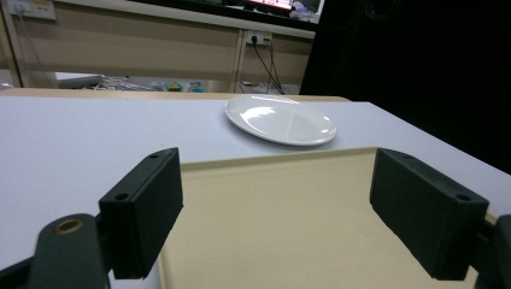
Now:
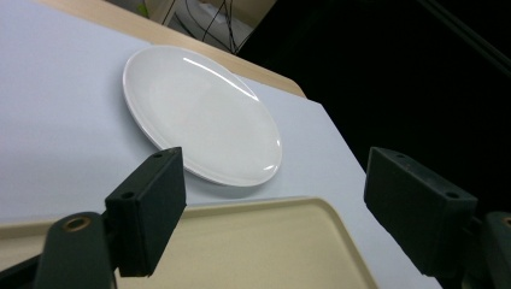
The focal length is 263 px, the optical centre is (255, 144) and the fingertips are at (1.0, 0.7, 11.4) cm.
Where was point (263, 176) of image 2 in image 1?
[324, 137]
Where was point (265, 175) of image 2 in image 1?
[326, 136]
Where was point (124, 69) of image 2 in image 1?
[225, 107]
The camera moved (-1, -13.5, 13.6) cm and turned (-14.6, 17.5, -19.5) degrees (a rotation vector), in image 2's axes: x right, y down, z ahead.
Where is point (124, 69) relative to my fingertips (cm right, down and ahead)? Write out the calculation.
Match in image 1: (225, 107)
Lens distortion: small
Without the rotation = (225, 107) rotated by (14.6, -17.5, 19.5) degrees = (163, 4)
Shift in y = 4 - 69 = -65 px
Pixels from centre = 4 - 144 = -140 px
Depth = (focal length * move down - pixels from centre * move ahead) / shift = (263 * (-13.5) - (-140) * 13.6) / (-65) = (-3550.5 - (-1904)) / (-65) = -1646.5 / (-65) = 25.3 cm
Right of the camera ~ -12.7 cm
Down from the camera ~ -7.4 cm
From the fingertips = (right, down, depth) - fingertips = (-12.7, -7.4, 25.3) - (1.0, 0.7, 11.4) = (-13.7, -8.1, 13.9) cm
If I closed now, would that point be between the fingertips? no
